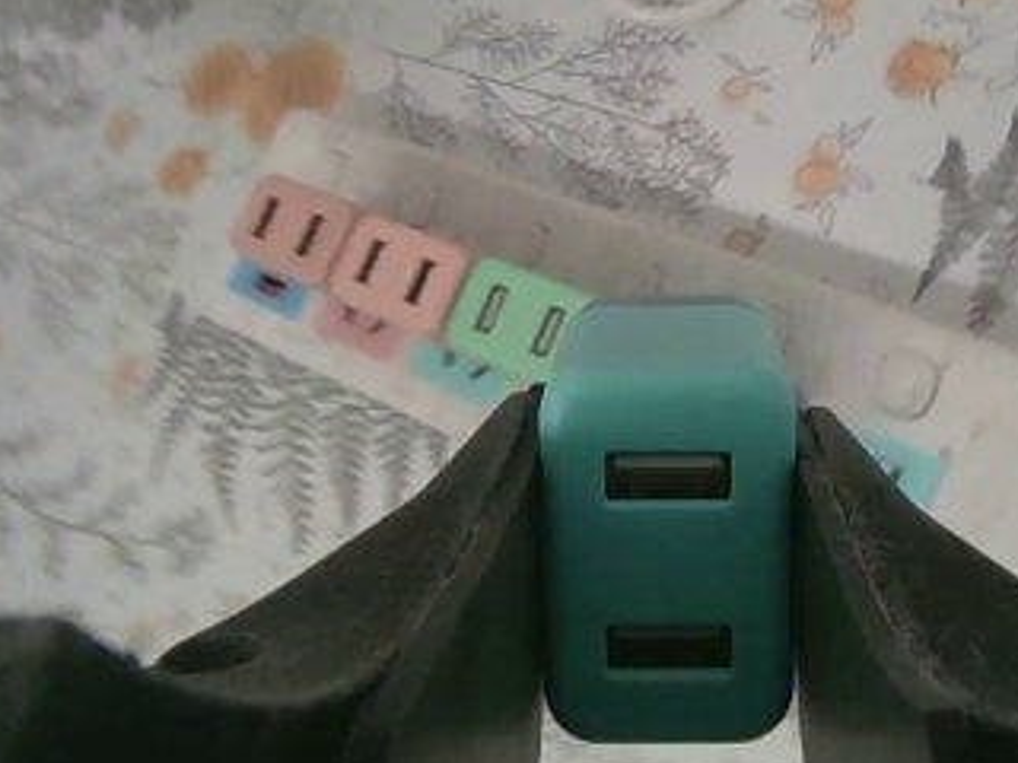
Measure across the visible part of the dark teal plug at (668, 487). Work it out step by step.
Actual size ≈ 4.6 cm
Edge pixels: (668, 300), (668, 742)
Size in the image = 742 - 300 = 442 px
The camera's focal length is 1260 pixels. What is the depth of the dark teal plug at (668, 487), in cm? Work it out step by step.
Depth = focal length * actual size / size in the image = 1260 * 4.6 / 442 = 13.1 cm
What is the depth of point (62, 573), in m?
0.446
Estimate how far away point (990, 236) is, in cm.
34.8
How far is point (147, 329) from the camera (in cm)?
46.5
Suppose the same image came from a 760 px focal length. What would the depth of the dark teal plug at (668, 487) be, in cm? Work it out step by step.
Depth = focal length * actual size / size in the image = 760 * 4.6 / 442 = 7.9 cm
